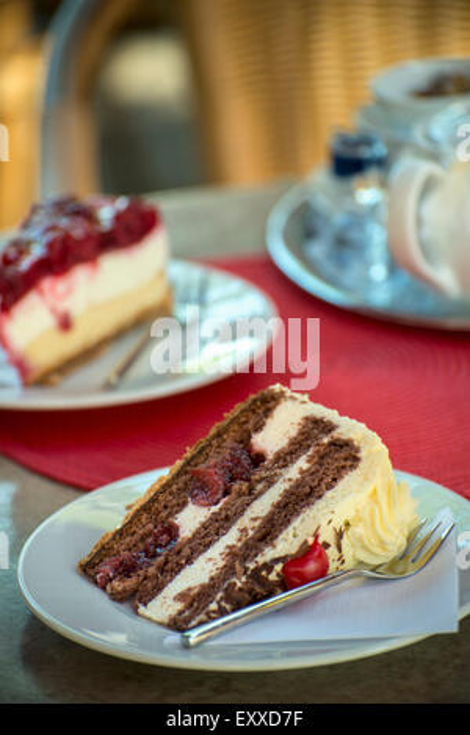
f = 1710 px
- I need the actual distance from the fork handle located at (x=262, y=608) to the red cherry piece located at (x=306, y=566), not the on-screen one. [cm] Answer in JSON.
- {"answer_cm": 3.5}
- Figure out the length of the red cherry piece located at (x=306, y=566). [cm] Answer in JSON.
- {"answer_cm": 2.1}
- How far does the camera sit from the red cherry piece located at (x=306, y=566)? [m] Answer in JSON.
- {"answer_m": 0.727}
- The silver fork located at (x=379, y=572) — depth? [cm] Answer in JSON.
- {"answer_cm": 72.9}
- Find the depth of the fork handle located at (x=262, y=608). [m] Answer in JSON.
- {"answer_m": 0.702}
